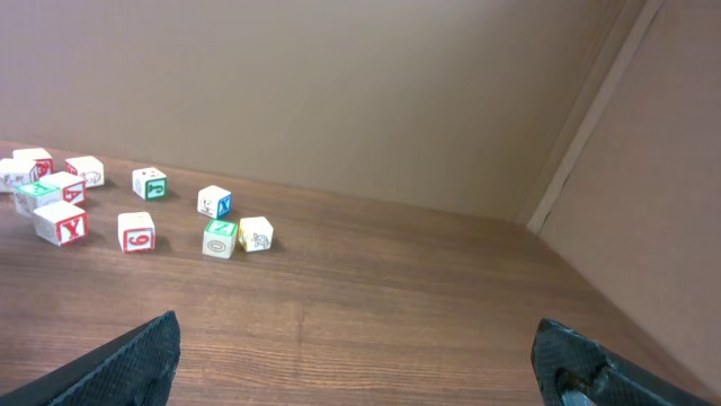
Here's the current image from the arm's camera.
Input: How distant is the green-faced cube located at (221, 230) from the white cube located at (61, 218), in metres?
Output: approximately 0.149 m
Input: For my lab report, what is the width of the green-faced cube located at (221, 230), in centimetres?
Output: approximately 3.2 cm
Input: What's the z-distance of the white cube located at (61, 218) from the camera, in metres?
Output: approximately 0.356 m
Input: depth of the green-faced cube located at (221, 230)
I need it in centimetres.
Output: approximately 40.3 cm
